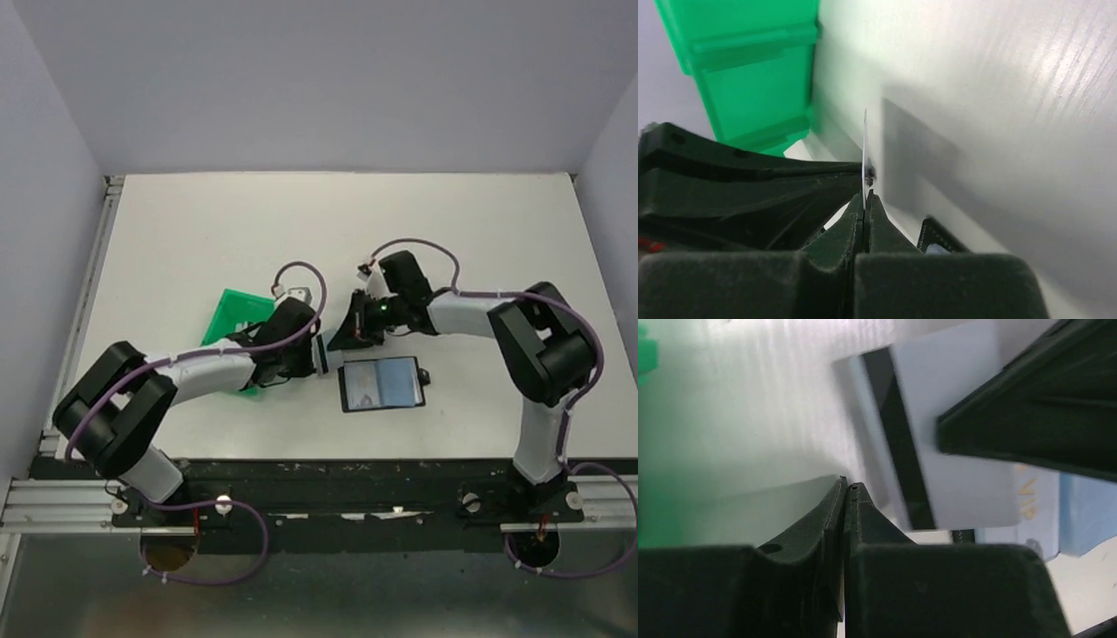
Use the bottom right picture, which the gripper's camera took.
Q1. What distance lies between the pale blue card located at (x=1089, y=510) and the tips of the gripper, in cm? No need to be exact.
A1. 15

